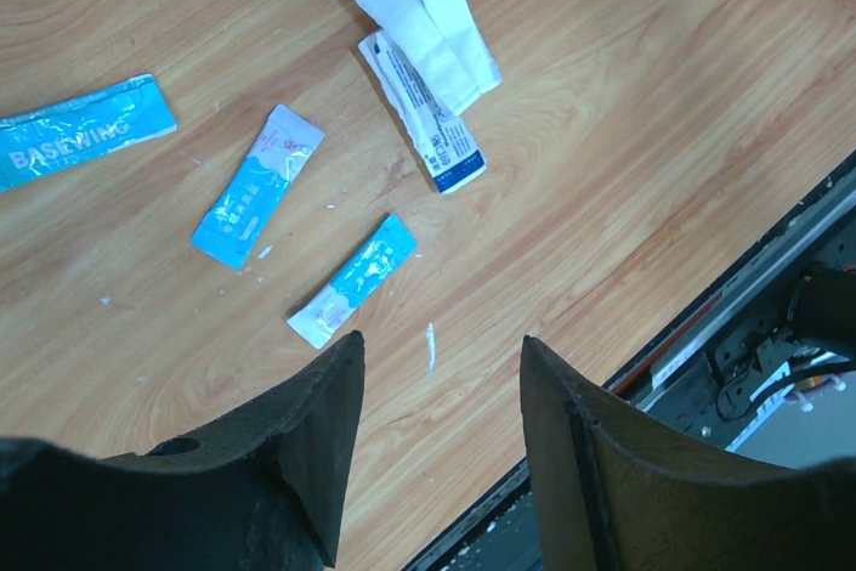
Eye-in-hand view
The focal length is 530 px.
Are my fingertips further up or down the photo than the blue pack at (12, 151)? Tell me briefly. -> The fingertips are further down in the photo.
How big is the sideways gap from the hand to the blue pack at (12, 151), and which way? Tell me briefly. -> 6.5 in to the left.
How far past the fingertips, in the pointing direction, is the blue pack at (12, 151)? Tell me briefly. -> Roughly 3.3 in.
